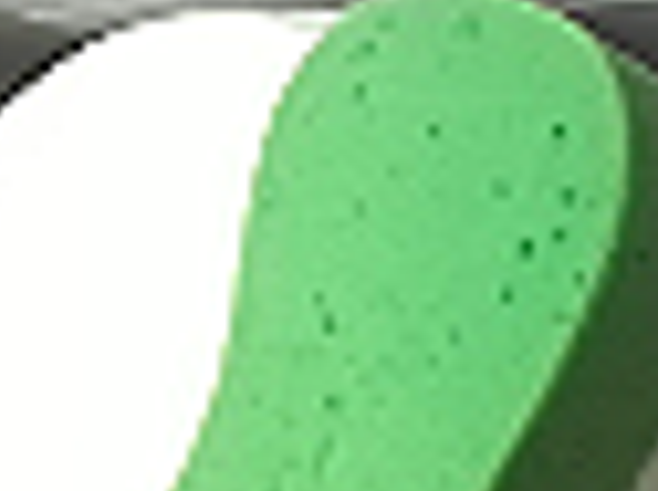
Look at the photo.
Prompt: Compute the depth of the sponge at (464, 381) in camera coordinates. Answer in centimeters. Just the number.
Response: 18.8

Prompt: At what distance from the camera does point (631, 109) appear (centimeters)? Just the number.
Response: 17.2

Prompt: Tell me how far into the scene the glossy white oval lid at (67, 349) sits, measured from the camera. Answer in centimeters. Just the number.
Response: 43.9

